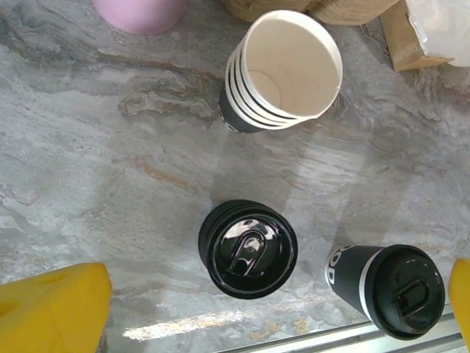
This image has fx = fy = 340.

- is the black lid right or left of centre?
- right
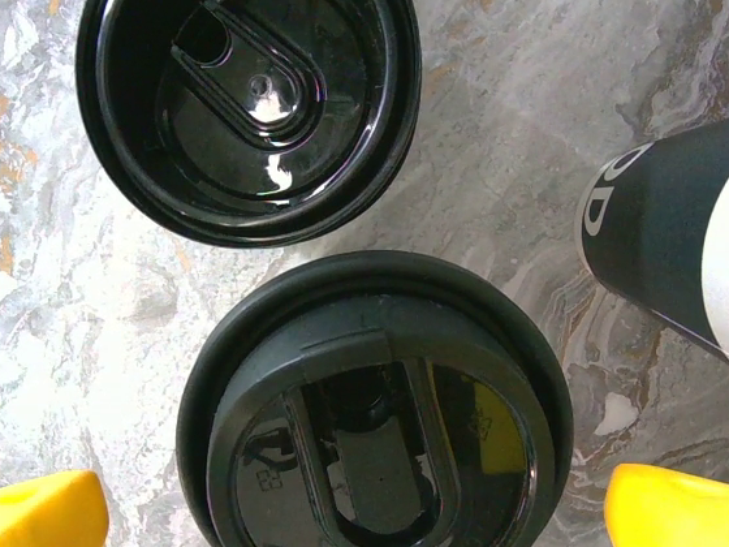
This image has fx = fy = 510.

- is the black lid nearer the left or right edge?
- left
